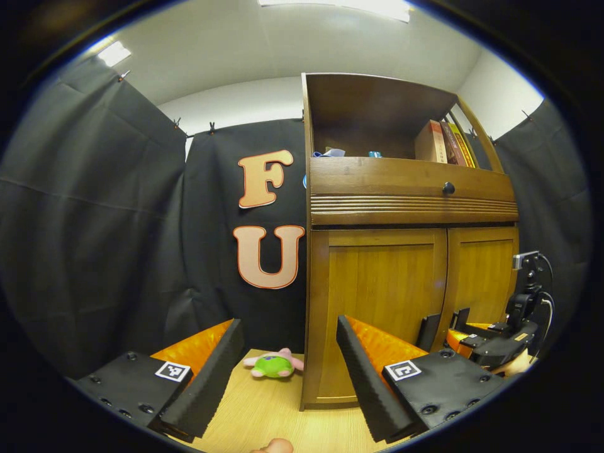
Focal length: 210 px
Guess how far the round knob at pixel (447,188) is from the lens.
0.335 m
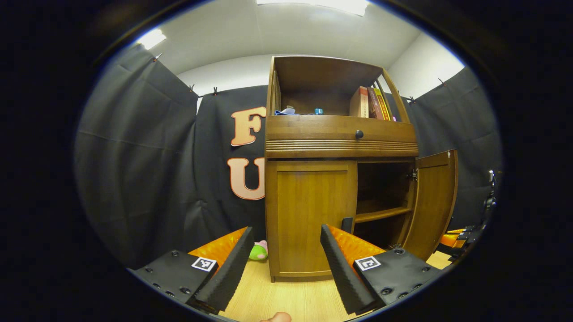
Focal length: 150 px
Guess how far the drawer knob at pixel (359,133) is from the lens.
0.399 m
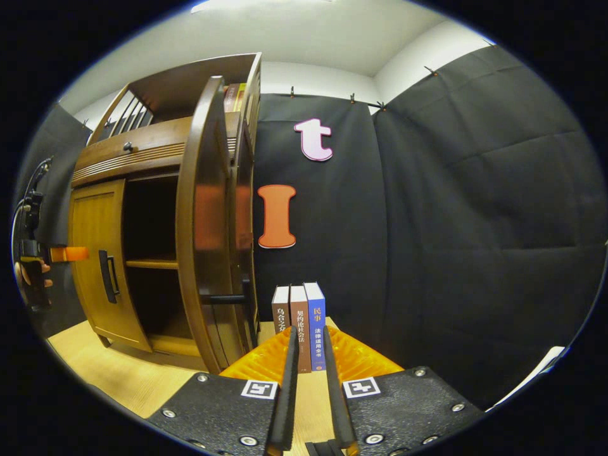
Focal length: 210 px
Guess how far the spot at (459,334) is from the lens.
0.501 m
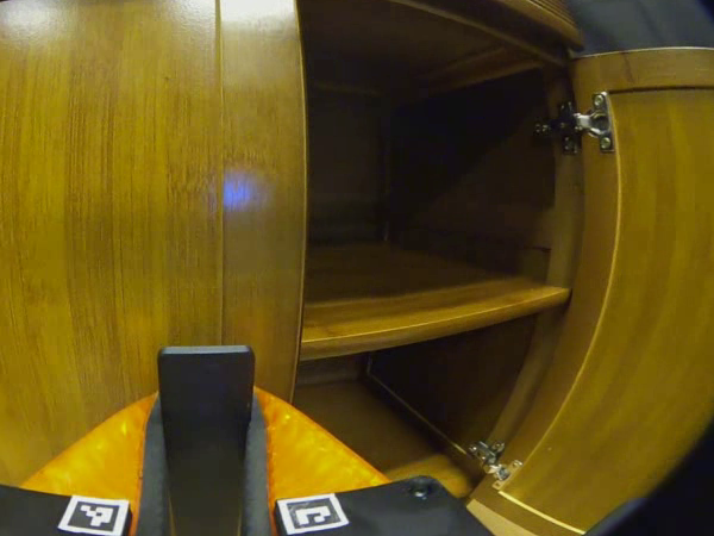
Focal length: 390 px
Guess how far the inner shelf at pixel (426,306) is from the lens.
0.288 m
